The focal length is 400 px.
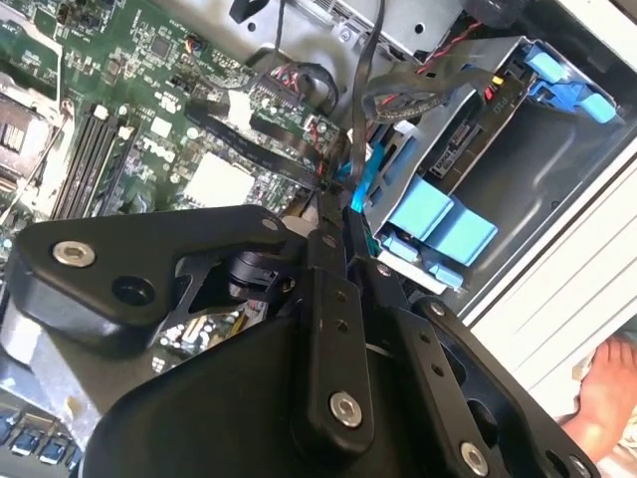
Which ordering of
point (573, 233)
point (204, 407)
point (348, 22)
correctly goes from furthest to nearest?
point (573, 233) > point (348, 22) > point (204, 407)

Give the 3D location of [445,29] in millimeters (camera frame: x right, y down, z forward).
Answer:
(69, -113, 212)

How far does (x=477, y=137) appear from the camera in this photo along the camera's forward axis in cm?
18.7

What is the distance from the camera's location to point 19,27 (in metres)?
0.273

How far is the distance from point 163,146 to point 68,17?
4.10 inches

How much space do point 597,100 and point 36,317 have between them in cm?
21.2

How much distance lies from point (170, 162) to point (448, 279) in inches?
9.16

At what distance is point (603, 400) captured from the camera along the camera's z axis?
59.9 centimetres

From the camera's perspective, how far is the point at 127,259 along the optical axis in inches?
2.94

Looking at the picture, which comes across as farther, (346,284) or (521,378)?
(521,378)

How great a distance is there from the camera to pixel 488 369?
98mm

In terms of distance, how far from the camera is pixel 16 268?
0.064 metres

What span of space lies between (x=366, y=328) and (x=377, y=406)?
0.109ft

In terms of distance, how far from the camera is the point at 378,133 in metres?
0.260

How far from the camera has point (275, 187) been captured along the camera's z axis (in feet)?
1.080

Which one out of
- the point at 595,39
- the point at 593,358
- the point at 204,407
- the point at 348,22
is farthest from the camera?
the point at 593,358

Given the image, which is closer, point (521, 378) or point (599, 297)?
point (599, 297)

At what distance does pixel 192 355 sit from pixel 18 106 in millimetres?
260

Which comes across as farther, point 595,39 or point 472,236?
point 472,236

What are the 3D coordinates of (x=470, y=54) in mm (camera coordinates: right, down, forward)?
(80, -97, 205)

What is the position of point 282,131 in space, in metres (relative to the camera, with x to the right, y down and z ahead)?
(-0.028, -0.083, 0.307)

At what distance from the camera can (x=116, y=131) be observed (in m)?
0.288

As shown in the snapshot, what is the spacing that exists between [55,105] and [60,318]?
29.5 centimetres
